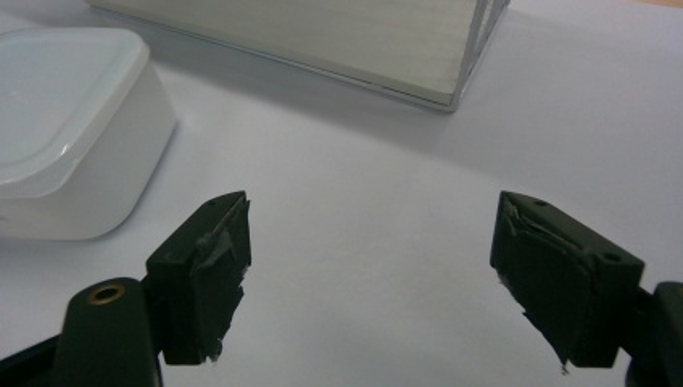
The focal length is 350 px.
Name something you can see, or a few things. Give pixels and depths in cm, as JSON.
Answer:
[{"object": "container", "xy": [65, 121], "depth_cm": 17.3}]

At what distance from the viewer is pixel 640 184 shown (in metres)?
0.205

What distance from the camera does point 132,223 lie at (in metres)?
0.211

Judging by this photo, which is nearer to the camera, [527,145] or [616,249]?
[616,249]

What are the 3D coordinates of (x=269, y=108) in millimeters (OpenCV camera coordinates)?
(-53, -63, 260)

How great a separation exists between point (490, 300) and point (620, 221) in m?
0.092

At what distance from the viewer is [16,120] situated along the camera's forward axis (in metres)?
0.175

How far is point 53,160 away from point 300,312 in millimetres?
134

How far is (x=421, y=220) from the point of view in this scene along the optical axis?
200 mm

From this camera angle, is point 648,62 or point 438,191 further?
point 648,62

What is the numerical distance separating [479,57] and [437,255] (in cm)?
17.7

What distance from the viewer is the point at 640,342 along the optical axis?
0.064 meters

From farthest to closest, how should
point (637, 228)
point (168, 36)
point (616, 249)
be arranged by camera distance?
point (168, 36)
point (637, 228)
point (616, 249)

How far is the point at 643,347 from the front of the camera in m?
0.063

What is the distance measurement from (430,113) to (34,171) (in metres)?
0.226

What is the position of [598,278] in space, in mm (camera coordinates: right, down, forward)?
(48, 16, 64)

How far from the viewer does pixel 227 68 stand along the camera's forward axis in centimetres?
29.2

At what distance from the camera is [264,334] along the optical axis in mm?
170
